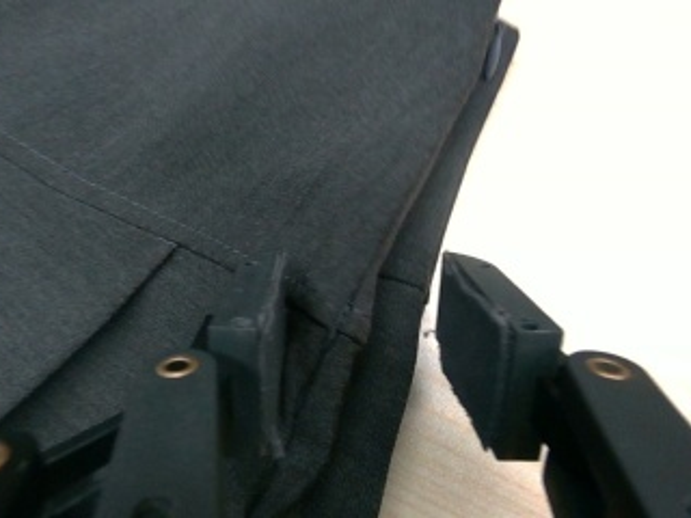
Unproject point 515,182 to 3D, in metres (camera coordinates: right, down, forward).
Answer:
(0.055, -0.025, 0.154)

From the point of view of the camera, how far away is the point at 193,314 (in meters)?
0.12

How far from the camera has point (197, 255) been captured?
0.13 meters

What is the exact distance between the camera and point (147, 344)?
115mm

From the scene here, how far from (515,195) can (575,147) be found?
0.03 meters

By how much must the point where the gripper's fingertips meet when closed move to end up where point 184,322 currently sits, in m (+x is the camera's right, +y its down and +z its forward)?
(-0.044, 0.008, 0.006)

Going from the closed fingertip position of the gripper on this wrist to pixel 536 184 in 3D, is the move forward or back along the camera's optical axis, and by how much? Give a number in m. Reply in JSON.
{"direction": "forward", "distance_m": 0.042}

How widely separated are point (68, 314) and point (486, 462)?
0.371 ft

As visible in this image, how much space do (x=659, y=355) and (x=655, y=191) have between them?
5.6cm

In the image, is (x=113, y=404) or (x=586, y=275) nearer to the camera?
(x=113, y=404)

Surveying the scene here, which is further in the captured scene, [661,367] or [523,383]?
[661,367]

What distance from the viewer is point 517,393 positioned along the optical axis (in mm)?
74

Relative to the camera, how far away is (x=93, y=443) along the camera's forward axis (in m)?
0.06

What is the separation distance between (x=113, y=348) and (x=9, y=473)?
0.06m

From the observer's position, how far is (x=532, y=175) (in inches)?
6.13

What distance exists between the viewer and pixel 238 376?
2.91 inches

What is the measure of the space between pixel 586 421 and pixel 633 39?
181mm

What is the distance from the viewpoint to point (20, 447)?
57 millimetres

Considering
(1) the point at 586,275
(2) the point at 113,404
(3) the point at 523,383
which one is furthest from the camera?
(1) the point at 586,275

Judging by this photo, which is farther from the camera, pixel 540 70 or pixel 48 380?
pixel 540 70

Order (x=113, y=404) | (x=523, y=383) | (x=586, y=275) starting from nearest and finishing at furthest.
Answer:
(x=523, y=383) < (x=113, y=404) < (x=586, y=275)

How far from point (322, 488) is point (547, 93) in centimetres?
15.0

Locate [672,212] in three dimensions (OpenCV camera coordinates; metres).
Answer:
(0.105, -0.015, 0.156)

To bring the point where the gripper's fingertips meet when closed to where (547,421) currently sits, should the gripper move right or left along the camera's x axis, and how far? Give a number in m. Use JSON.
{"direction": "right", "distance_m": 0.027}

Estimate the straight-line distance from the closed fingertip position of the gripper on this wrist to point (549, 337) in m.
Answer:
0.05

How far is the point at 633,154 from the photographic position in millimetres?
163

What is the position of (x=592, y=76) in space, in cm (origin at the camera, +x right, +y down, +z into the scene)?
(9.0, -6.7, 17.5)
